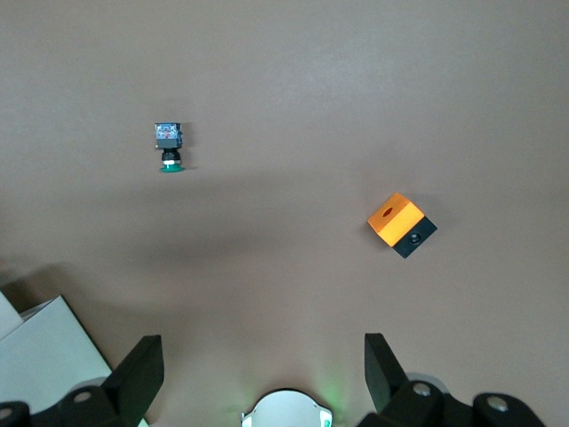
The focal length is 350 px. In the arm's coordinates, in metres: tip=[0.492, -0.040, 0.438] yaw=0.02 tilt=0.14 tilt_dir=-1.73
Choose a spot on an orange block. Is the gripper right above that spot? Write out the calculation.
Orange block: pixel (397, 215)
Going straight down, the gripper lands at: (284, 184)
Offset right in the picture ≈ 0.177 m
Offset up in the picture ≈ -0.040 m
Picture right, in the arm's axes = (cos(yaw), sin(yaw)) = (cos(0.02), sin(0.02)) = (1.000, 0.020)
Picture up, in the arm's axes = (-sin(yaw), cos(yaw)) = (-0.020, 1.000)
Move = offset right · picture right + offset up · picture up = 0.177 · (1.000, 0.020) + (-0.040) · (-0.020, 1.000) = (0.178, -0.036) m
Goal = tip + move = (0.492, -0.040) + (0.178, -0.036) = (0.670, -0.076) m
Length of the move = √(0.178² + (-0.036)²) = 0.182 m
Lined up (within 0.02 m)? 0.182 ≥ 0.02, so no
